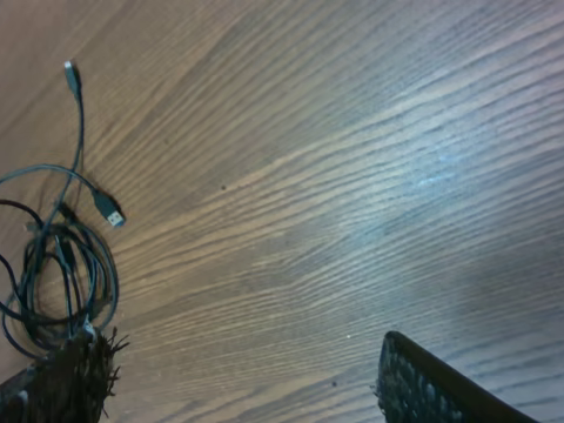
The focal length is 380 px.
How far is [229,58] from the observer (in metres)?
0.313

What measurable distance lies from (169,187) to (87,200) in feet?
0.380

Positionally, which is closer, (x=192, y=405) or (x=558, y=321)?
(x=558, y=321)

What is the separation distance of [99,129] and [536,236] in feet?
1.254

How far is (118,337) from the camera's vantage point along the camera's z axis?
0.382 m

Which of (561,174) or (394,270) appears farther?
(394,270)

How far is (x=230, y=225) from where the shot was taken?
0.319 m

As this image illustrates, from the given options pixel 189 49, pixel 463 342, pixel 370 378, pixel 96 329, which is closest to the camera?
pixel 463 342

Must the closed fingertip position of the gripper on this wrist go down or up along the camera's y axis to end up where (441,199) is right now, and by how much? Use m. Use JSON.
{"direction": "up", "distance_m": 0.042}

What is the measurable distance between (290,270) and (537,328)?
158mm

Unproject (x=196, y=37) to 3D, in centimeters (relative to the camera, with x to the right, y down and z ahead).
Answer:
(-7.5, -15.2, 32.6)

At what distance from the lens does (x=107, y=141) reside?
1.238ft

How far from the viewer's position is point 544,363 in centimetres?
23.4

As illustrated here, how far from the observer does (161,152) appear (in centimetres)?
34.8

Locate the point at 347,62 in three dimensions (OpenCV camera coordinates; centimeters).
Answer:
(4.5, -10.5, 27.4)

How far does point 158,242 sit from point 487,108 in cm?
28.2

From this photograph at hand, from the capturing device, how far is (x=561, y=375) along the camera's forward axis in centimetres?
23.1

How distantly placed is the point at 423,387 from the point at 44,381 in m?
0.069

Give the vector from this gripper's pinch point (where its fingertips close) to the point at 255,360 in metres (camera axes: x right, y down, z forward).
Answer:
(-0.014, 0.089, 0.220)

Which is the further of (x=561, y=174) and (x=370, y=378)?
(x=370, y=378)

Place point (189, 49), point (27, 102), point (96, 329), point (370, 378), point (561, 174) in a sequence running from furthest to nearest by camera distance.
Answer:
point (27, 102), point (96, 329), point (189, 49), point (370, 378), point (561, 174)

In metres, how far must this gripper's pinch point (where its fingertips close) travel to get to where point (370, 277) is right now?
0.192

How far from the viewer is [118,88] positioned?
36.8 centimetres

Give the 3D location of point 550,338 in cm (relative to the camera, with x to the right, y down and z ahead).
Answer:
(15.4, 7.3, 23.2)

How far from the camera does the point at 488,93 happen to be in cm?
24.0

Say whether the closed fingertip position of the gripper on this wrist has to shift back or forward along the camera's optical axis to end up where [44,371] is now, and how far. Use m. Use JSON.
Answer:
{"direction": "back", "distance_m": 0.030}

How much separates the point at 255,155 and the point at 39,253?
1.001ft
